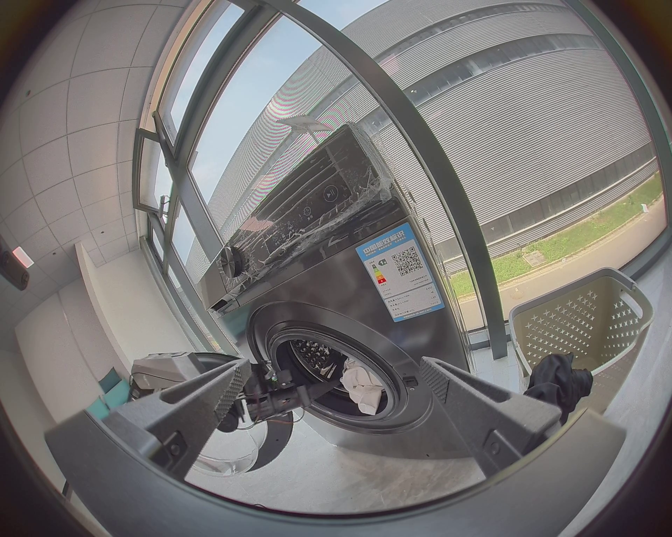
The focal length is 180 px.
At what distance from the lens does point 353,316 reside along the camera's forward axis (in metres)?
0.257

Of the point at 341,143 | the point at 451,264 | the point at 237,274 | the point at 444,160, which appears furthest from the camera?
the point at 451,264

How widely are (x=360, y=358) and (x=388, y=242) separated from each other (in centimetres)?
21.7

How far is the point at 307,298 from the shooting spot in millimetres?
280

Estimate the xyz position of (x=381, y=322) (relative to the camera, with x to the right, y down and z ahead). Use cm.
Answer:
(6.4, 7.4, 23.9)

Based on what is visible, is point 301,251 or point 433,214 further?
point 433,214

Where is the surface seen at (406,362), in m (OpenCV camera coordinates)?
(0.114, 0.150, 0.257)

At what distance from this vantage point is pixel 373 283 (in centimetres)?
21.8

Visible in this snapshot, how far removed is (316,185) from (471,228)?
0.504 metres

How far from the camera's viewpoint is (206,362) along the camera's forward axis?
385 millimetres

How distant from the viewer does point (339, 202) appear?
187 mm

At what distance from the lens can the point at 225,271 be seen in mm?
325

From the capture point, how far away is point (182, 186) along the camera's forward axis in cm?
121.7

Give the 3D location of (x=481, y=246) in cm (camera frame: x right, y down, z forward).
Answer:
(45.1, -6.6, 46.4)

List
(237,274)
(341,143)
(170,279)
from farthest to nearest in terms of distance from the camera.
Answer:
(170,279) → (237,274) → (341,143)

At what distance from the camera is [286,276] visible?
0.275 m

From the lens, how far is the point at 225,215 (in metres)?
1.183

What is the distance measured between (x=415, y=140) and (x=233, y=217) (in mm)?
1173

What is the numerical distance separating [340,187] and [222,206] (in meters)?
1.339

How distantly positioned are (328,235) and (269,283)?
152 millimetres

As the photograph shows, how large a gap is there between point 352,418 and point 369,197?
536 millimetres

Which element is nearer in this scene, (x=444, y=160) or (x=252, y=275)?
(x=252, y=275)
